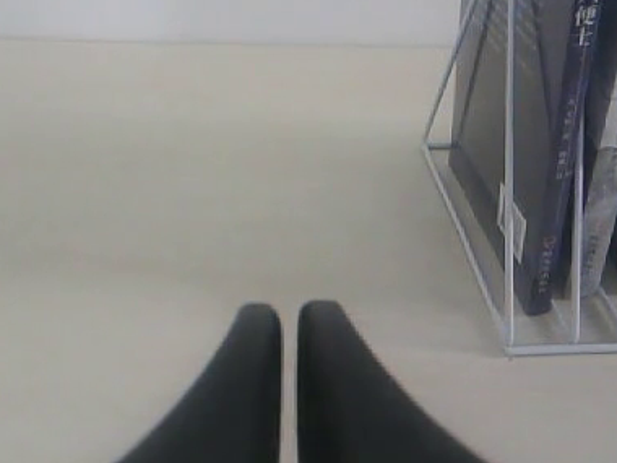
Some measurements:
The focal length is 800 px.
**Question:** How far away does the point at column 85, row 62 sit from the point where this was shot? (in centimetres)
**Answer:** 64.0 cm.

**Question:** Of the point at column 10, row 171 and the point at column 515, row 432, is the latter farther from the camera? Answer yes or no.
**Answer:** No.

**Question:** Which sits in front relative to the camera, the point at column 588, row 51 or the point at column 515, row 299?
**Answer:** The point at column 588, row 51.

